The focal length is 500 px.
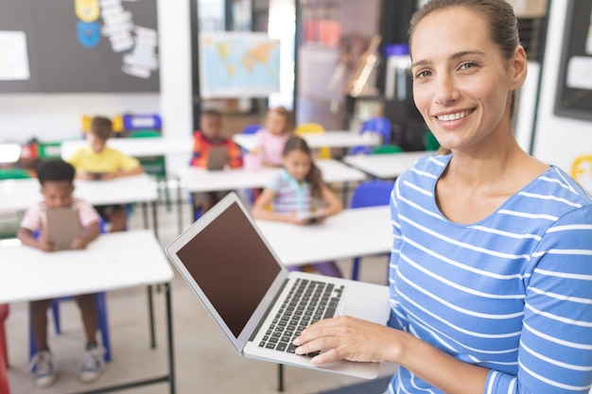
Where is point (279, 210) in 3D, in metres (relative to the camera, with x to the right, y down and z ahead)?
(-0.09, 0.08, 2.88)

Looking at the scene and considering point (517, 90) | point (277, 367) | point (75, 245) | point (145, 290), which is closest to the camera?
point (517, 90)

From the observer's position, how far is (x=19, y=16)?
15.3ft

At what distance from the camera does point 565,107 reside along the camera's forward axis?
4.27 metres

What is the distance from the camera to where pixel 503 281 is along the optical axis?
0.84 m

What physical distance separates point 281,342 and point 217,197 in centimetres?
317

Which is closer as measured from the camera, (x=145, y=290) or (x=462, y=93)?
(x=462, y=93)

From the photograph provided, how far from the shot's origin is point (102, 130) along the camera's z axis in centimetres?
365

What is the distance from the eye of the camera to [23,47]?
4.73 m

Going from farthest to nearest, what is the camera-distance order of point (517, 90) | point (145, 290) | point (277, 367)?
1. point (145, 290)
2. point (277, 367)
3. point (517, 90)

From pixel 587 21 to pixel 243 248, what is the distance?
4057 millimetres

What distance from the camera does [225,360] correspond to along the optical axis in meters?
2.65

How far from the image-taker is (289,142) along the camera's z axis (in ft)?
9.46

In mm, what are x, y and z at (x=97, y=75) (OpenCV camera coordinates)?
(-1970, -1213, 5008)

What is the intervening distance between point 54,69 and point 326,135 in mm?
2748

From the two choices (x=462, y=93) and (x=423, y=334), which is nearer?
(x=462, y=93)

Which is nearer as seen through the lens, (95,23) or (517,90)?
(517,90)

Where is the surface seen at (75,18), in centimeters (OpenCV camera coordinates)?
(-211, -171, 481)

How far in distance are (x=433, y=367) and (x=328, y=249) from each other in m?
1.29

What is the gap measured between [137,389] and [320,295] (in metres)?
1.60

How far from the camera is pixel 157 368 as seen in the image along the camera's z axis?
2580mm

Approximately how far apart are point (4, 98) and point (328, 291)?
4.89 meters

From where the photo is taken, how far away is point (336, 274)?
279cm
